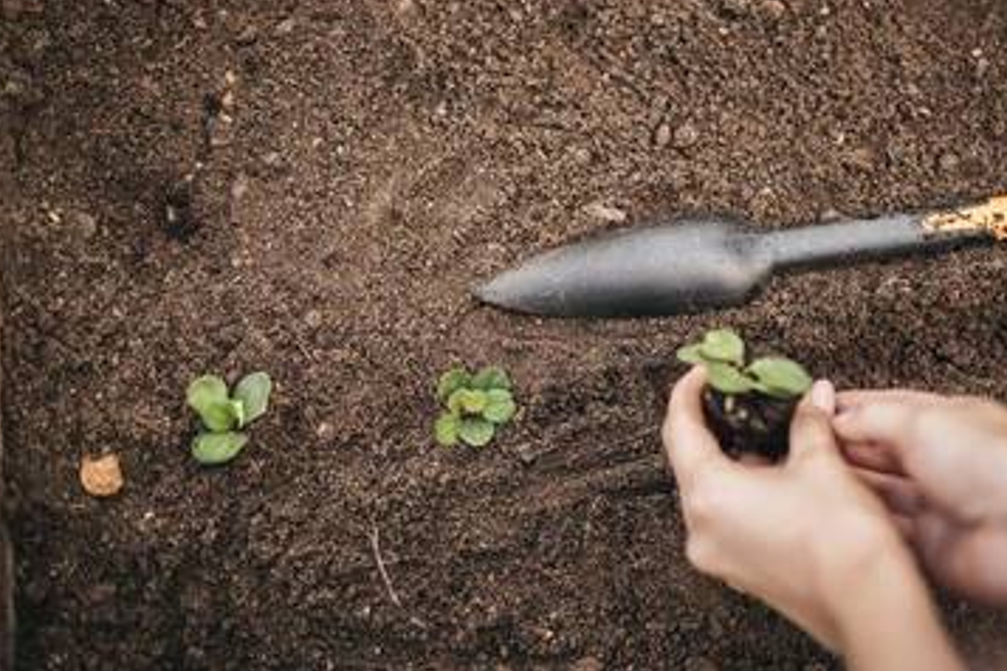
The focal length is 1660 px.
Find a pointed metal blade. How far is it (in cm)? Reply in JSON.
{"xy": [636, 274], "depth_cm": 81.3}
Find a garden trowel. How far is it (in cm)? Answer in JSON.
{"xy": [751, 255], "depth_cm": 81.7}
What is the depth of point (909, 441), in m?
0.686
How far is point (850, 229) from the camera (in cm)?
82.3
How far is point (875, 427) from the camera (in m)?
0.697
